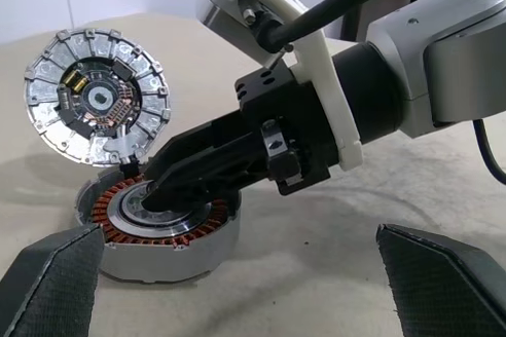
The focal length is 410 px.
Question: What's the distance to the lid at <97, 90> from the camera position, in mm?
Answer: Roughly 254 mm.

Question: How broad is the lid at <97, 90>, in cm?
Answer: It's about 8.5 cm across.

